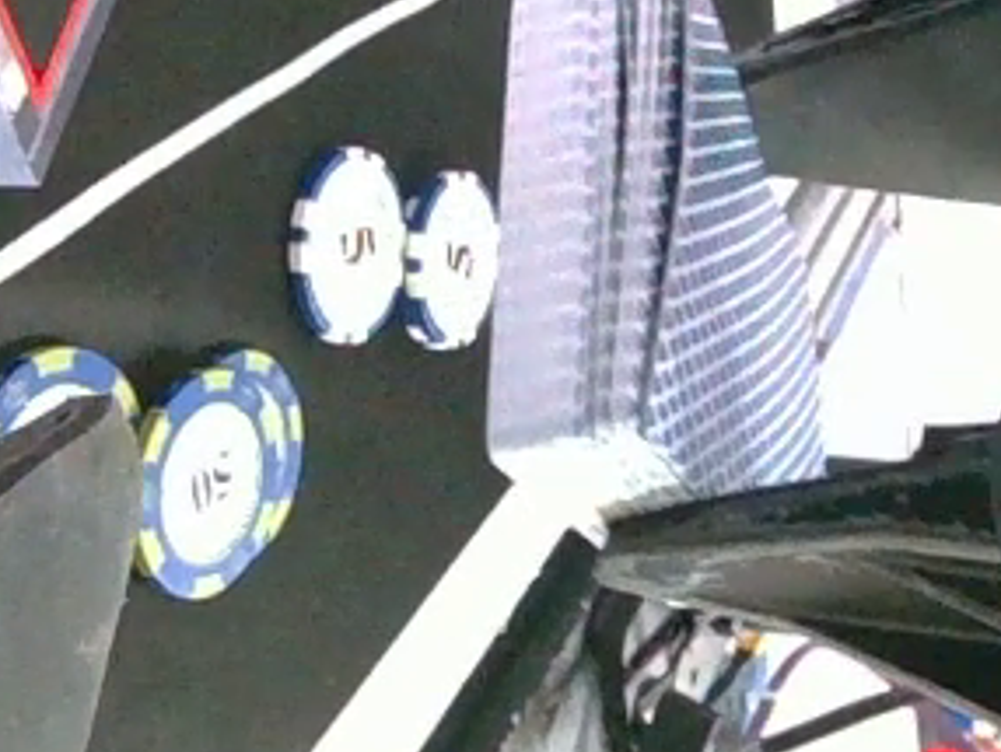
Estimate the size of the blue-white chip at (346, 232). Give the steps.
Actual span ≈ 4.0 cm
Edge pixels: (346, 148), (346, 344)
Span in the image = 344 − 148 = 196 px
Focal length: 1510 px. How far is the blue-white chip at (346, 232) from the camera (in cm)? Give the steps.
Distance from the camera = focal length × actual span ÷ span in the image = 1510 × 4.0 ÷ 196 = 30.8 cm
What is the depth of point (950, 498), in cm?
16.8
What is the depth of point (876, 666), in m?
0.199
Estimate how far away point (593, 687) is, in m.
0.440
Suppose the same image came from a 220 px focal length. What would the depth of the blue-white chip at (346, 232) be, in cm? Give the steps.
Distance from the camera = focal length × actual span ÷ span in the image = 220 × 4.0 ÷ 196 = 4.5 cm
